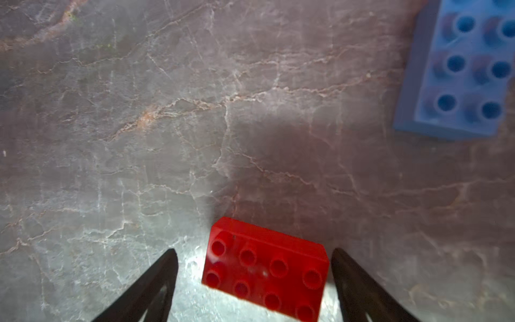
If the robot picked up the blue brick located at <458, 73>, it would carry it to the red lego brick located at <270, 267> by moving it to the left in the frame.
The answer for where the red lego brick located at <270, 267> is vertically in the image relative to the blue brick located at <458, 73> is down.
